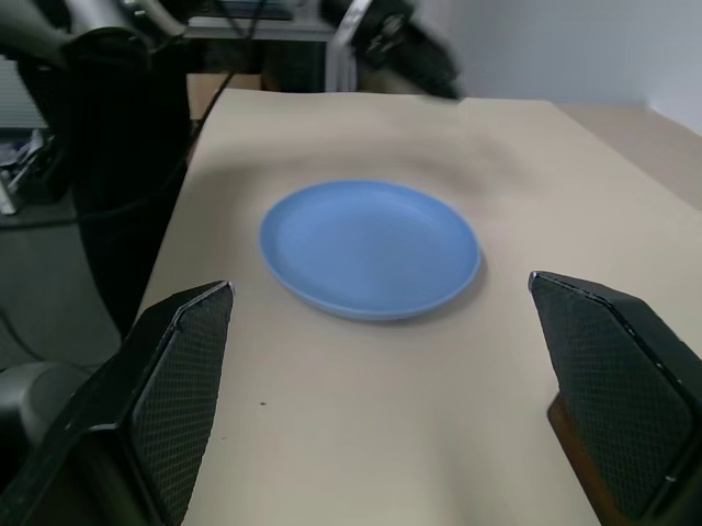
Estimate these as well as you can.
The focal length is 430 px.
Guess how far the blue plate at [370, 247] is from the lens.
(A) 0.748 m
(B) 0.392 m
B
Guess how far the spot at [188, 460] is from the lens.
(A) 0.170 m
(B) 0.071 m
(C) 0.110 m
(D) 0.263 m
B
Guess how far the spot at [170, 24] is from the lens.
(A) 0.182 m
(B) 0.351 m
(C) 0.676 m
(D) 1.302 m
B
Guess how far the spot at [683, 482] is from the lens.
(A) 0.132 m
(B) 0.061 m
B
